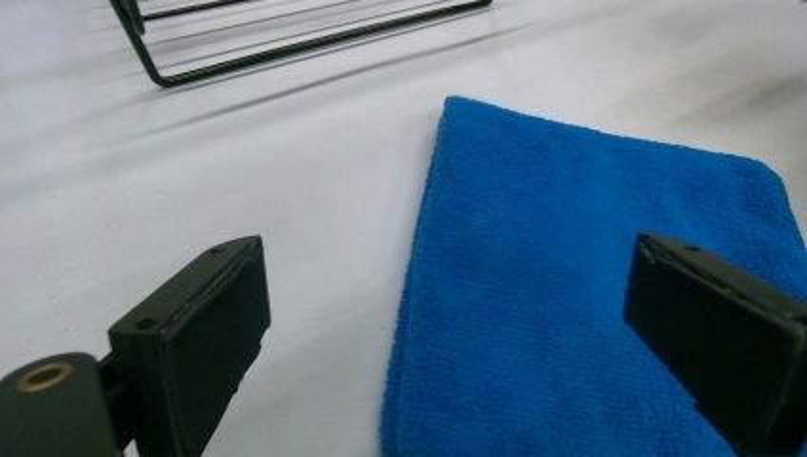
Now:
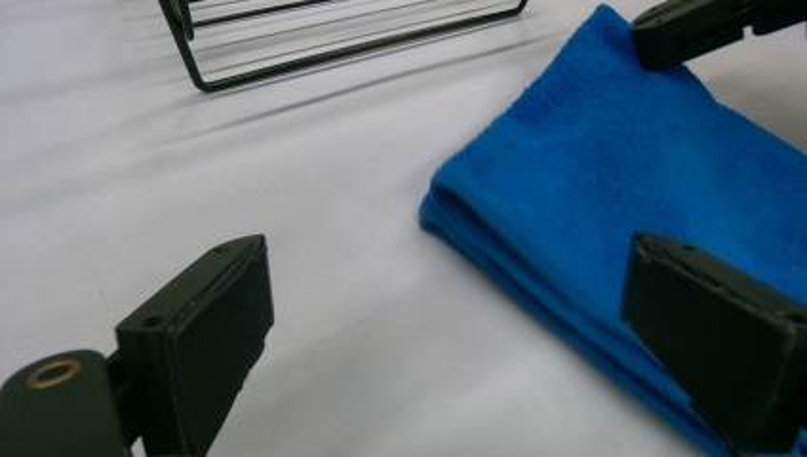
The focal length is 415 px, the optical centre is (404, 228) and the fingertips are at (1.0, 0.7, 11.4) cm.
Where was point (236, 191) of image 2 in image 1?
[197, 190]
